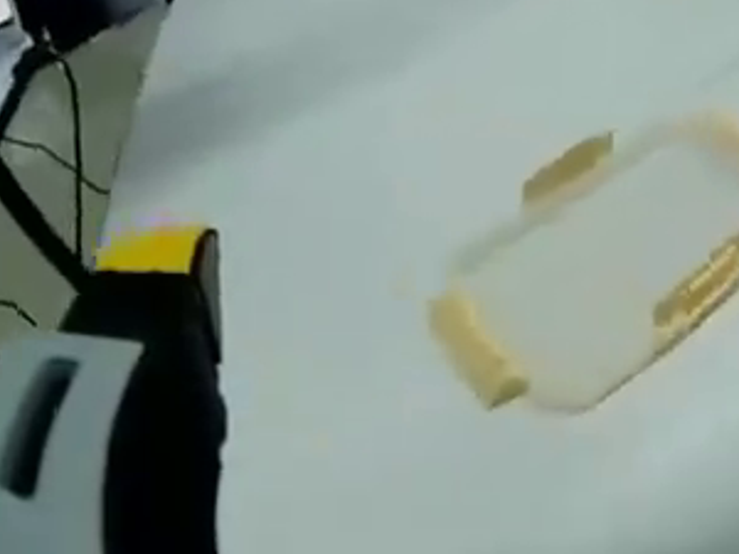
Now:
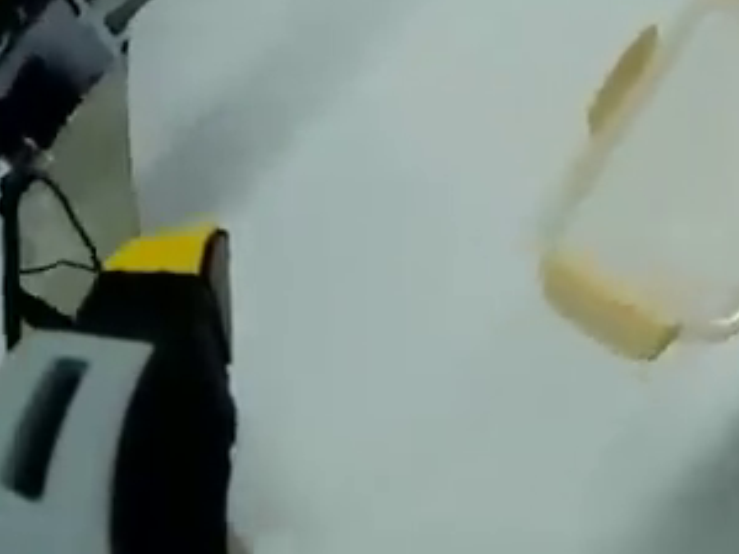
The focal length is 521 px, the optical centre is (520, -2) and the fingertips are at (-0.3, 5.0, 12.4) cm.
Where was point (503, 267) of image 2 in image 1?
[406, 288]
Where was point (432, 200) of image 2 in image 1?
[372, 216]
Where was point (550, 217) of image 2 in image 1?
[462, 261]
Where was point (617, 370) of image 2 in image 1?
[468, 407]
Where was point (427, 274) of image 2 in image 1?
[342, 273]
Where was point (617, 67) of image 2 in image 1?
[565, 155]
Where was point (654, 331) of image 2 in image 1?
[502, 379]
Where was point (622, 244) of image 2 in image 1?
[511, 303]
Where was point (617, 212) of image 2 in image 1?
[518, 276]
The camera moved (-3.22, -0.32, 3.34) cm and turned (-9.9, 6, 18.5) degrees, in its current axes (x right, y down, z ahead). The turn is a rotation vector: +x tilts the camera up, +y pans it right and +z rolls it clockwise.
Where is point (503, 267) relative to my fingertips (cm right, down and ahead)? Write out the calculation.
Same point in image 1: (406, 288)
Lens distortion: noticeable, but triangulation still works here
With the camera's turn undone = (406, 288) rotated by (9.9, -6, -18.5) degrees = (439, 212)
Shift in x = 439 - 503 = -64 px
Pixels from centre = 439 - 520 = -81 px
Depth = (focal length × move right - pixels from centre × move ahead) / shift = (521 × (-3.22) - (-81) × 3.34) / (-64) = (-1677.62 - (-270.54)) / (-64) = -1407.08 / (-64) = 22.0 cm
Right of the camera ≈ -0.8 cm
Down from the camera ≈ 12.5 cm
Offset = (right, down, depth) - fingertips = (-0.8, 12.5, 22.0) - (-0.3, 5.0, 12.4) = (-0.5, 7.5, 9.6) cm
Is that point where the fingertips would close? no
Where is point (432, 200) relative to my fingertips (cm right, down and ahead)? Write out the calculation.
Same point in image 1: (372, 216)
Lens distortion: noticeable, but triangulation still works here
With the camera's turn undone = (372, 216) rotated by (9.9, -6, -18.5) degrees = (384, 164)
Shift in x = 384 - 432 = -48 px
Pixels from centre = 384 - 520 = -136 px
Depth = (focal length × move right - pixels from centre × move ahead) / shift = (521 × (-3.22) - (-136) × 3.34) / (-48) = (-1677.62 - (-454.24)) / (-48) = -1223.38 / (-48) = 25.5 cm
Right of the camera ≈ -4.6 cm
Down from the camera ≈ 10.6 cm
Offset = (right, down, depth) - fingertips = (-4.6, 10.6, 25.5) - (-0.3, 5.0, 12.4) = (-4.3, 5.6, 13.1) cm
Is that point where the fingertips would close? no
